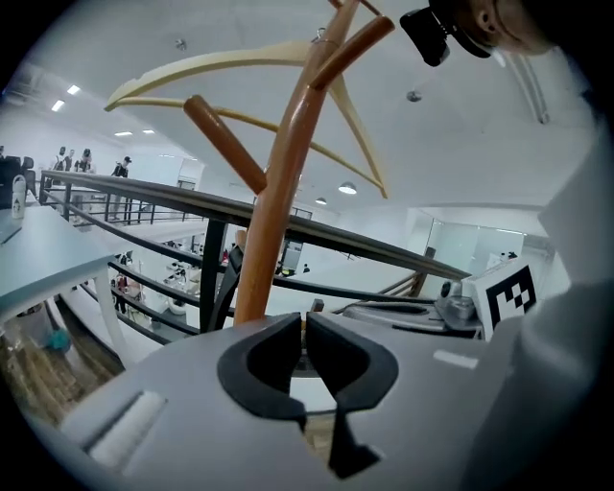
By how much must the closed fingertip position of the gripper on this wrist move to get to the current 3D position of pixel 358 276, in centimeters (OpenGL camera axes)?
(90.4, -52.7, -217.6)

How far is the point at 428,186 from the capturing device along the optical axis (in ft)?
7.56

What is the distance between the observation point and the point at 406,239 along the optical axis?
10.816 ft

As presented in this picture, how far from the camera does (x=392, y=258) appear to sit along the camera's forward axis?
54.0 cm

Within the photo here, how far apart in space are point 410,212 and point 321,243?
3.96m

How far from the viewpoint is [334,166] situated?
400.7 centimetres

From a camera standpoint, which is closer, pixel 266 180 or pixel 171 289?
pixel 266 180

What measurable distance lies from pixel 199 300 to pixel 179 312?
15.241ft

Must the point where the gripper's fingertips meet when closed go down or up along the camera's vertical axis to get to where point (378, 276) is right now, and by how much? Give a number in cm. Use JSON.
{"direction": "down", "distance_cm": 54.3}

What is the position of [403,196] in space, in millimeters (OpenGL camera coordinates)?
(2527, 1160, -3152)

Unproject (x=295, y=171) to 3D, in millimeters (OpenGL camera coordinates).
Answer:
(-6, 61, -117)

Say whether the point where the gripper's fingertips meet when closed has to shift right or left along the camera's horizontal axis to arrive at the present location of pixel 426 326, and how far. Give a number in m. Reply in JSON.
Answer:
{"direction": "right", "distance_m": 0.096}

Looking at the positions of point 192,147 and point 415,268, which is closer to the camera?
point 415,268

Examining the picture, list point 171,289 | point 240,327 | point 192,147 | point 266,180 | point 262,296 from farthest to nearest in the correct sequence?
point 192,147, point 171,289, point 262,296, point 266,180, point 240,327

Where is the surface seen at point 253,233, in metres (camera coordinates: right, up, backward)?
(-0.042, 0.007, -0.118)

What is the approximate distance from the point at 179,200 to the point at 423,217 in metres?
4.86

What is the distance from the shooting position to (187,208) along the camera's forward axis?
0.41 m

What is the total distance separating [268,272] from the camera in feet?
0.42

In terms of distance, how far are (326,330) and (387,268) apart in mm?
2691

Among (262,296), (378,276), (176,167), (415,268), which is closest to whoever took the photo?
(262,296)

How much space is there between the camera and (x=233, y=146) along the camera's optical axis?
0.09 m

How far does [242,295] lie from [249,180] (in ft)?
0.34

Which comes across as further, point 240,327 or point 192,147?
point 192,147

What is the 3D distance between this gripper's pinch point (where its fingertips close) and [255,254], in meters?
0.07

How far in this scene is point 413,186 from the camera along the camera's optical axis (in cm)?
272.0

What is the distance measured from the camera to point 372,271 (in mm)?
2304

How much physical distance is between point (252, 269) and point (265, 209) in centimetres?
5.3
